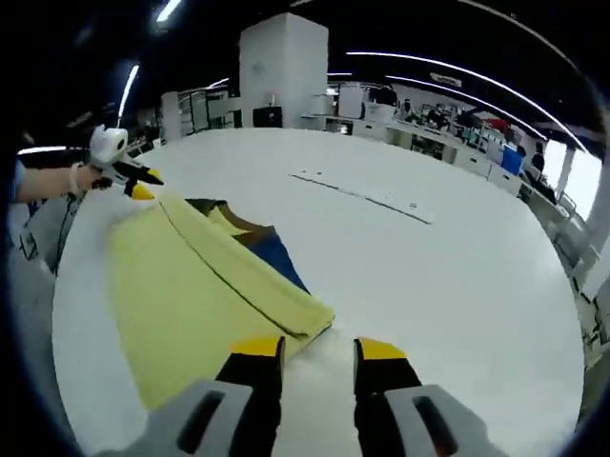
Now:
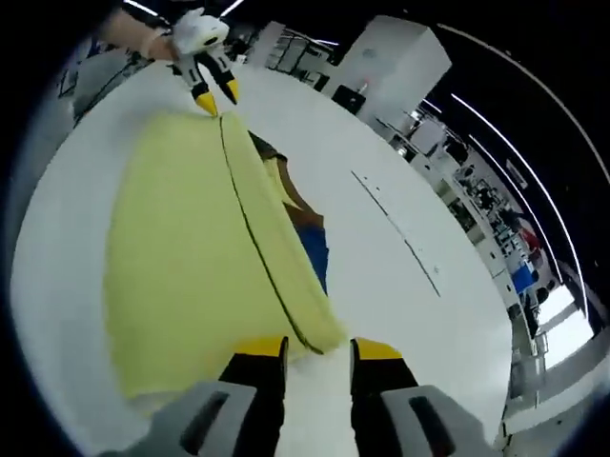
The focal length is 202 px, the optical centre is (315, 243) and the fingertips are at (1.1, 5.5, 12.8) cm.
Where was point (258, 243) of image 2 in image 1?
[225, 277]
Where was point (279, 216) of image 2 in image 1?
[232, 247]
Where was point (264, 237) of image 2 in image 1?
[227, 270]
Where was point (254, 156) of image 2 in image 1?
[197, 216]
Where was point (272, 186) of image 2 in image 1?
[219, 228]
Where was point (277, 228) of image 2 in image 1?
[236, 258]
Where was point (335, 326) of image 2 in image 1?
[319, 308]
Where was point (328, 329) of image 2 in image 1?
[314, 314]
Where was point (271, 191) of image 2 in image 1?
[218, 232]
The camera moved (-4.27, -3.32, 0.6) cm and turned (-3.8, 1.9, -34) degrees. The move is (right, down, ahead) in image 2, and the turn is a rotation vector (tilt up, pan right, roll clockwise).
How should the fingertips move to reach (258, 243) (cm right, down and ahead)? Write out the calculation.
Match in image 1: (225, 277)
Lens distortion: too large to triangulate
Depth ≈ 16.5 cm
Right of the camera = (x − centre x) × depth / focal length = (258 − 315) × 16.5 / 202 = -4.7 cm
Down from the camera = (y − centre y) × depth / focal length = (243 − 243) × 16.5 / 202 = 0.0 cm
Offset = (right, down, depth) − fingertips = (-4.7, 0.0, 16.5) − (1.1, 5.5, 12.8) = (-5.8, -5.5, 3.7) cm
Is that point where the fingertips would close? no
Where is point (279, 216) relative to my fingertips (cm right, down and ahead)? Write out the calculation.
Match in image 1: (232, 247)
Lens distortion: too large to triangulate
Depth ≈ 19.1 cm
Right of the camera = (x − centre x) × depth / focal length = (279 − 315) × 19.1 / 202 = -3.4 cm
Down from the camera = (y − centre y) × depth / focal length = (216 − 243) × 19.1 / 202 = -2.6 cm
Offset = (right, down, depth) − fingertips = (-3.4, -2.6, 19.1) − (1.1, 5.5, 12.8) = (-4.5, -8.1, 6.3) cm
Is that point where the fingertips would close? no
